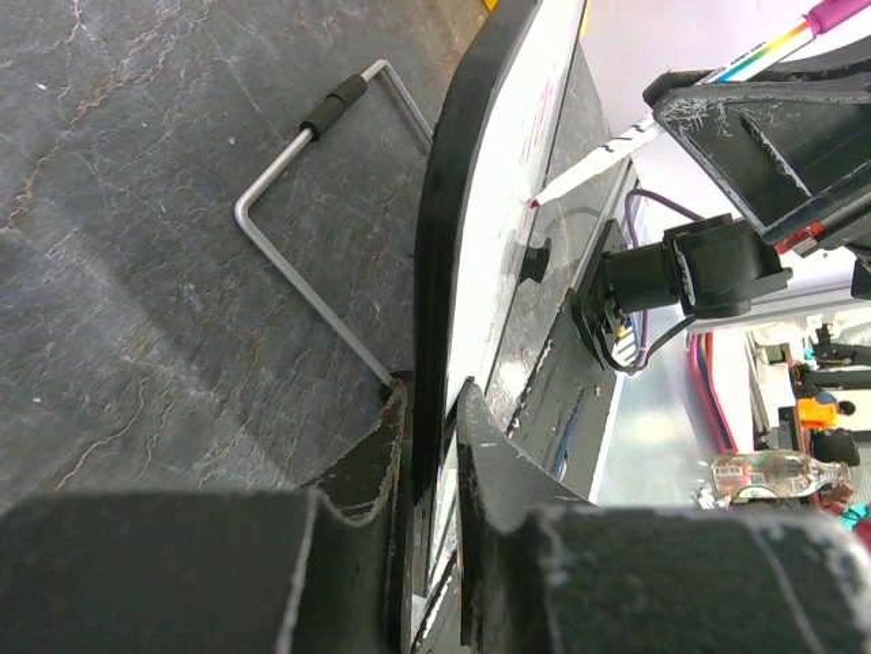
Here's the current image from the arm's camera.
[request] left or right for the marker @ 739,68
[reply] Right, judging by the image.
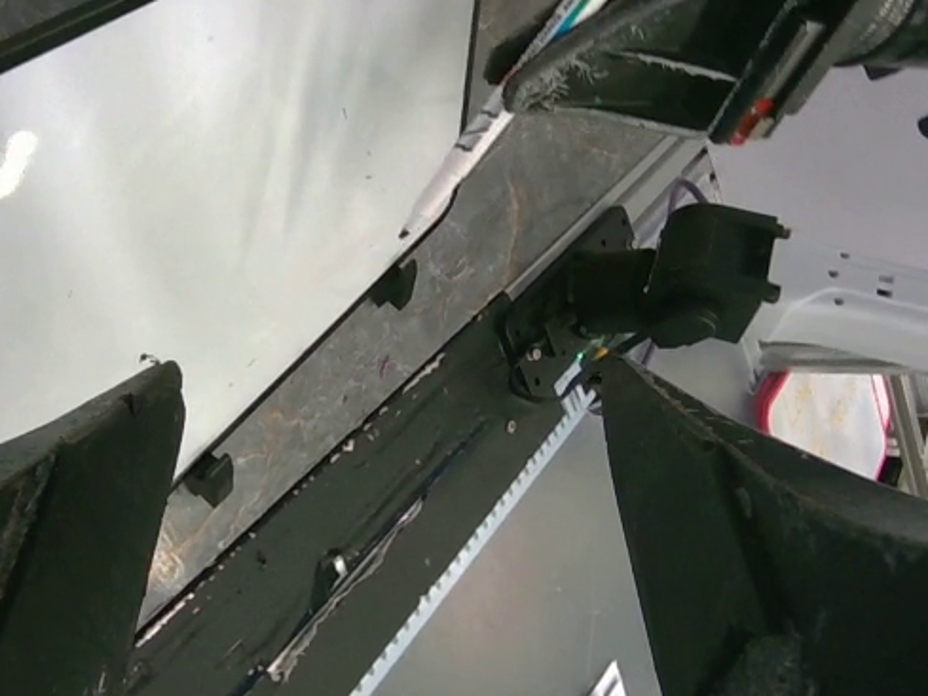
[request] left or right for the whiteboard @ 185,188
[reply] Left, judging by the image.
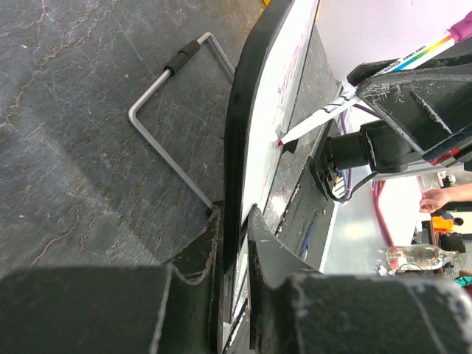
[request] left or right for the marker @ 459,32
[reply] Right, judging by the image.
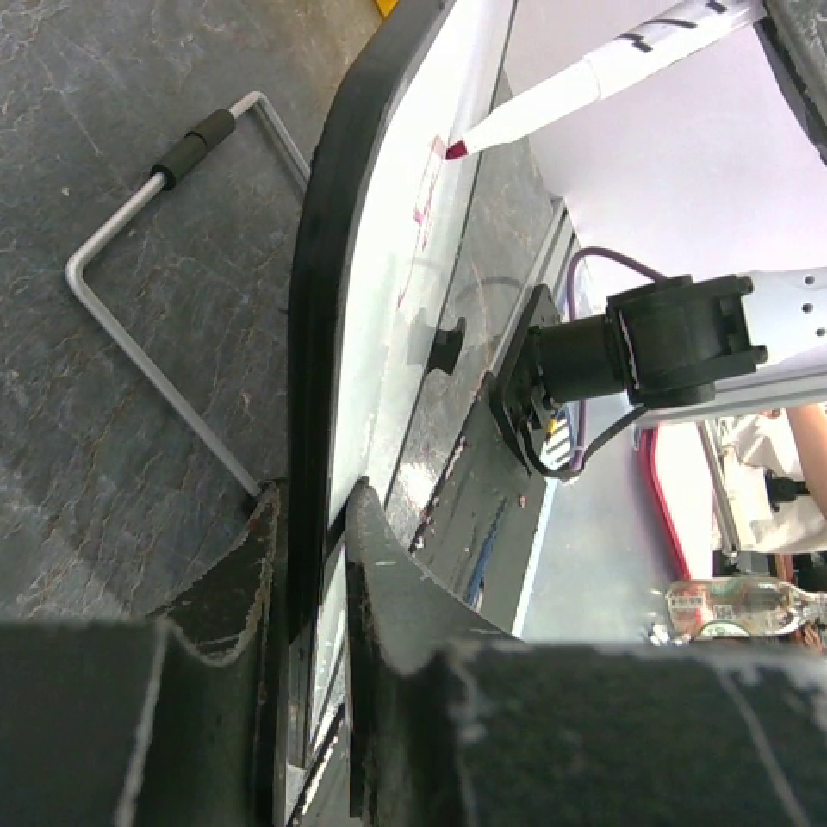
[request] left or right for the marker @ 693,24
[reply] Right, judging by the image.
